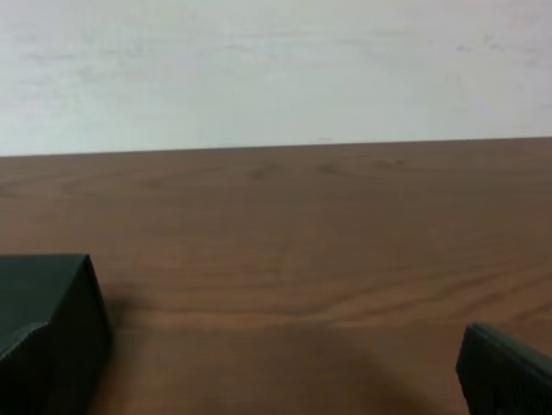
Operator: What distance is the spot at pixel (126, 264) from the camera at (inches)? Return JSON.
Robot: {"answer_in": 15.2}
Operator: Camera-to-spot at pixel (299, 262) range (inches)? Return JSON.
Robot: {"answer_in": 15.3}
Operator: Distance between the spot at pixel (85, 266) and the spot at pixel (103, 173) please
In inches, please. Return JSON.
Robot: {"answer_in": 12.2}
Operator: Give the depth of the spot at pixel (85, 266) relative to the camera. In inches, please. Return JSON.
Robot: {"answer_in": 10.5}
Operator: Which lies at a shorter distance from the camera: the spot at pixel (265, 299) or the spot at pixel (350, 135)? Return JSON.
Robot: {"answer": "spot at pixel (265, 299)"}
